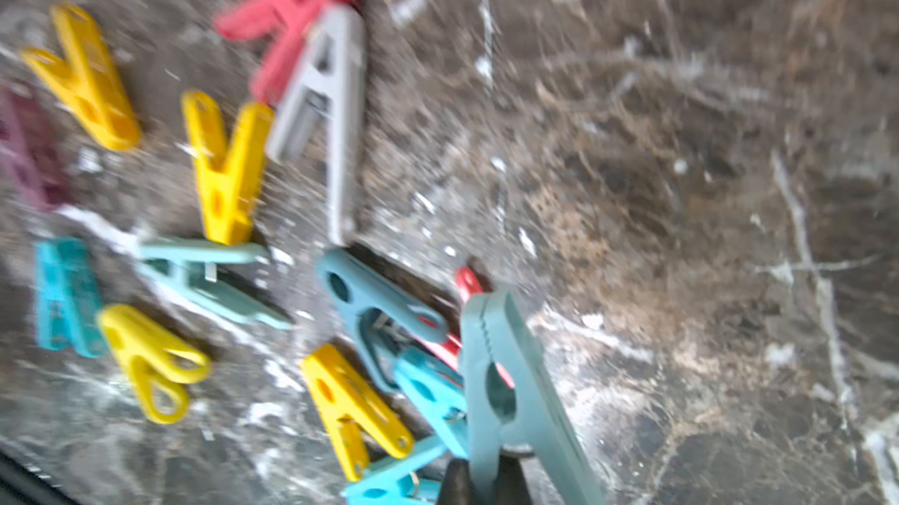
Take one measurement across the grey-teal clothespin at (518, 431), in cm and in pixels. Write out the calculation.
Actual size ≈ 2.0 cm
Edges: (469, 453), (565, 412)
Size in pixels = √((565 − 469)² + (453 − 412)²) = 104 px
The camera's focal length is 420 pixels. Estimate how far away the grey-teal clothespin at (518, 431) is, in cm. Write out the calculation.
Distance from the camera = focal length × actual size / size in pixels = 420 × 2.0 / 104 = 8.1 cm
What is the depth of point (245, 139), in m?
0.160
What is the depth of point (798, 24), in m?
0.124
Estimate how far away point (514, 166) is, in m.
0.150
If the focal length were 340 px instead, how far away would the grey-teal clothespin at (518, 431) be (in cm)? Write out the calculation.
Distance from the camera = focal length × actual size / size in pixels = 340 × 2.0 / 104 = 6.5 cm
